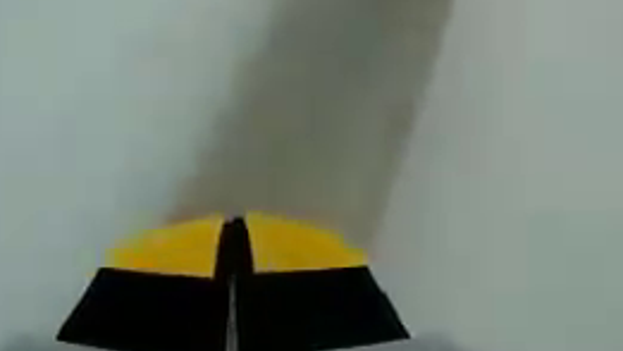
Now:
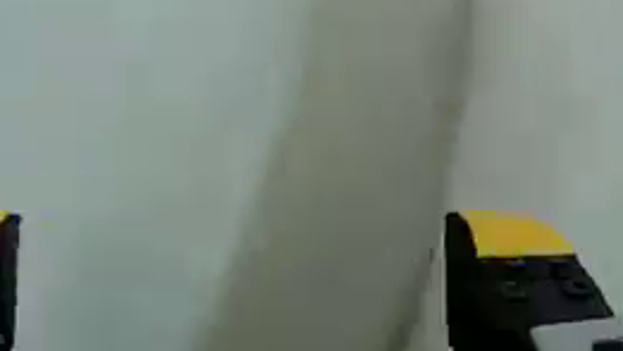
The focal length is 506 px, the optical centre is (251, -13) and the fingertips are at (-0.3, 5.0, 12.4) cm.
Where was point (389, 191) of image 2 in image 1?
[330, 192]
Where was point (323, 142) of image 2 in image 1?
[261, 127]
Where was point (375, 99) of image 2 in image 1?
[323, 91]
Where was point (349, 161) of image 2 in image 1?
[285, 152]
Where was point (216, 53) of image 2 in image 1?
[161, 10]
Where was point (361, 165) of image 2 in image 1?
[297, 159]
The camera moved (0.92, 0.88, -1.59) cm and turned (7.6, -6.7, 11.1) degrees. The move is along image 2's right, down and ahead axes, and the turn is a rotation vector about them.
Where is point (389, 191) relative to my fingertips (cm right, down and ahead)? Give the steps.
Same point in image 1: (330, 192)
Lens distortion: too large to triangulate
Estimated depth ≈ 15.9 cm
Right of the camera ≈ 4.8 cm
Down from the camera ≈ 7.0 cm
Offset = (right, down, depth) - fingertips = (4.8, 7.0, 15.9) - (-0.3, 5.0, 12.4) = (5.1, 2.0, 3.5) cm
Between the fingers? no
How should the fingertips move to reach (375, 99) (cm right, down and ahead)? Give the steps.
Same point in image 1: (323, 91)
Lens distortion: too large to triangulate
Estimated depth ≈ 17.9 cm
Right of the camera ≈ 4.6 cm
Down from the camera ≈ 4.1 cm
Offset = (right, down, depth) - fingertips = (4.6, 4.1, 17.9) - (-0.3, 5.0, 12.4) = (4.9, -0.9, 5.5) cm
Between the fingers? no
